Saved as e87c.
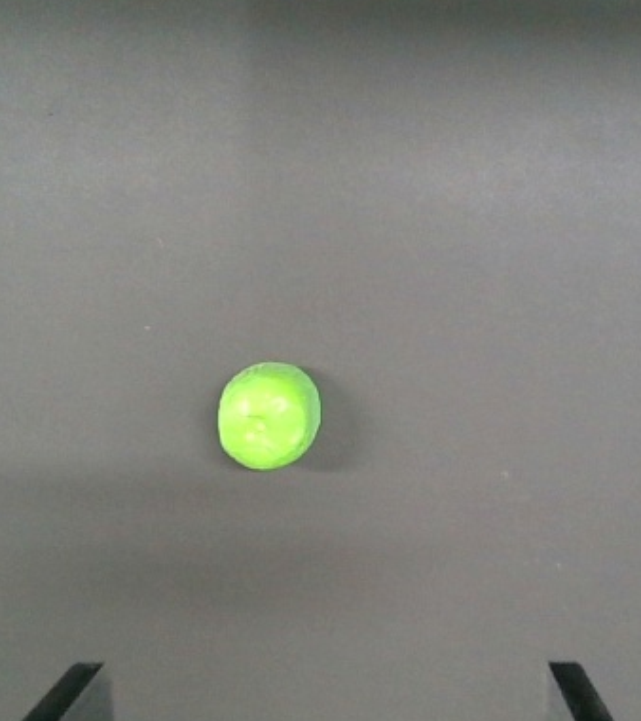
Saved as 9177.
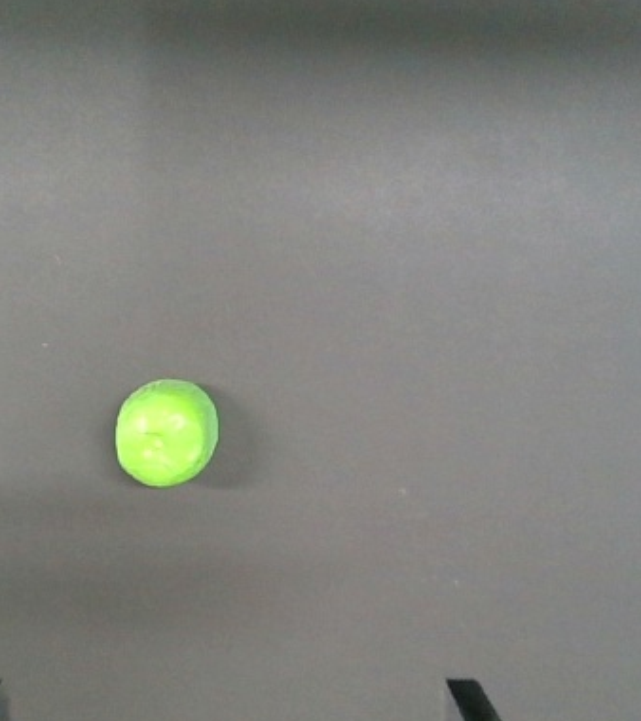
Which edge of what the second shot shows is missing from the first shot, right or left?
Right
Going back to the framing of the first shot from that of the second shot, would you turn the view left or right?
Left
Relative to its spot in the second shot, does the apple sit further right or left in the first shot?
Right
